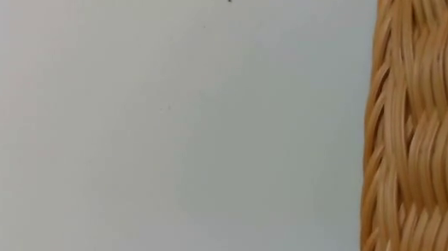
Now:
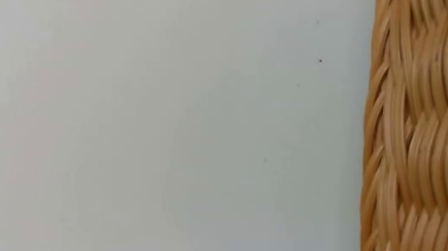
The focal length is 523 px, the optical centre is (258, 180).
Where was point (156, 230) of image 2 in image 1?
[24, 191]
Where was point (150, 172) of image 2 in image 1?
[17, 126]
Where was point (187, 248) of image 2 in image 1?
[63, 210]
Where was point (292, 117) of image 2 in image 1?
[189, 71]
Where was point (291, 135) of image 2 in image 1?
[188, 91]
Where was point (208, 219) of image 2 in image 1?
[88, 180]
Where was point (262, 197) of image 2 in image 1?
[153, 157]
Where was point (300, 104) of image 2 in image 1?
[198, 58]
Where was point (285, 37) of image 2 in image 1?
out of view
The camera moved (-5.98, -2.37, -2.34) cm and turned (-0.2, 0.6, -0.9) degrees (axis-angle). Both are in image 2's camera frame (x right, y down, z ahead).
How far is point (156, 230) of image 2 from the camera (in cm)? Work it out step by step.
Match in image 1: (24, 191)
Lens distortion: small
With the camera's turn undone = (24, 191) rotated by (0.2, -0.6, 0.9) degrees = (17, 185)
Parallax in x = 17 - 156 = -139 px
Pixels from centre = 17 - 258 = -241 px
Depth = (focal length * move right - pixels from centre * move ahead) / parallax = (523 * (-5.98) - (-241) * (-2.34)) / (-139) = (-3127.54 - 563.94) / (-139) = -3691.48 / (-139) = 26.6 cm
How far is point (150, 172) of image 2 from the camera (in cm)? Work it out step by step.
Match in image 1: (17, 126)
Lens distortion: small
With the camera's turn undone = (17, 126) rotated by (0.2, -0.6, 0.9) degrees = (11, 120)
Parallax in x = 11 - 150 = -139 px
Pixels from centre = 11 - 258 = -247 px
Depth = (focal length * move right - pixels from centre * move ahead) / parallax = (523 * (-5.98) - (-247) * (-2.34)) / (-139) = (-3127.54 - 577.98) / (-139) = -3705.52 / (-139) = 26.7 cm
